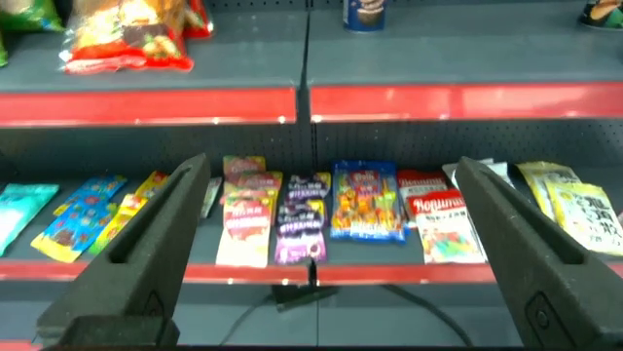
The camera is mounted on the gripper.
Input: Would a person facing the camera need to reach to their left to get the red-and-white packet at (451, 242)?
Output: Yes.
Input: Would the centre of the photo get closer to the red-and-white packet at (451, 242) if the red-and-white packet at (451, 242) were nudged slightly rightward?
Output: No.
